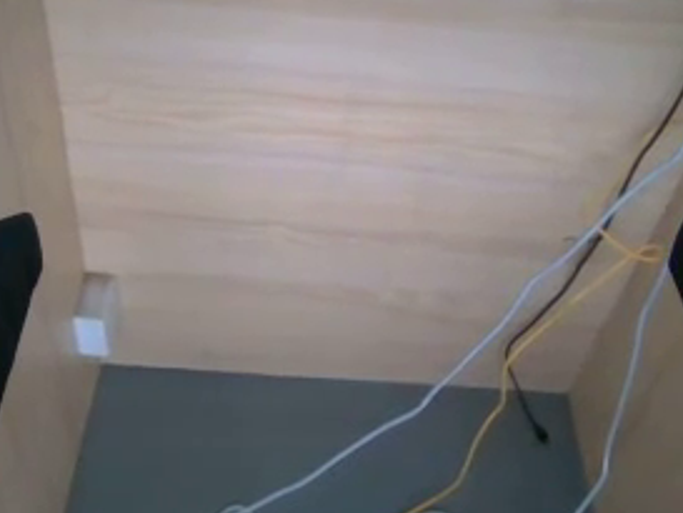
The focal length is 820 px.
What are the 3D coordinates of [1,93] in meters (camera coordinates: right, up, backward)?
(-0.302, 0.143, -0.752)

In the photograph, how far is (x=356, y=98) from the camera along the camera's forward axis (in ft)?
3.15

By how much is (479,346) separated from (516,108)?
417 millimetres

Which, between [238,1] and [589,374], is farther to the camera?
[589,374]

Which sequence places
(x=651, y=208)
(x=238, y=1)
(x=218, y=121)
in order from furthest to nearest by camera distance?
(x=651, y=208)
(x=218, y=121)
(x=238, y=1)

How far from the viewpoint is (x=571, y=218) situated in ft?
3.60

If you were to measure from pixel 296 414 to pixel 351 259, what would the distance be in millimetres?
278

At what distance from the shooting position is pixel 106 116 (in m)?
0.97

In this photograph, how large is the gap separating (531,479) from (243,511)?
1.371 feet

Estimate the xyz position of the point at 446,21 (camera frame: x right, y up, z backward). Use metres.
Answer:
(0.111, 0.242, -0.898)

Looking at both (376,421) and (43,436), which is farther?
(376,421)

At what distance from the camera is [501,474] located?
4.065 feet

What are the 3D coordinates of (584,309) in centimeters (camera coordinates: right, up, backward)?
(34.1, -7.7, -120.2)

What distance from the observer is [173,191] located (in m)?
1.05

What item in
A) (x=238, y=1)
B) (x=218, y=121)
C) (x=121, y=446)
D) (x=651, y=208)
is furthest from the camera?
(x=121, y=446)

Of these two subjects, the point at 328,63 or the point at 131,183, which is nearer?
the point at 328,63

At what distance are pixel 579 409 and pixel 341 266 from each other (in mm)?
435

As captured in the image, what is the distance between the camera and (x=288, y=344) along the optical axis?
1259mm

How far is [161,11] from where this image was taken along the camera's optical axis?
0.88 m

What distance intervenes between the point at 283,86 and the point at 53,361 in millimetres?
428

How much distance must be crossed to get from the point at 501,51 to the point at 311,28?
20.5 cm

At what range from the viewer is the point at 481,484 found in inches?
48.19

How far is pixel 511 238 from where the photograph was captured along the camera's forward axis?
1.12m
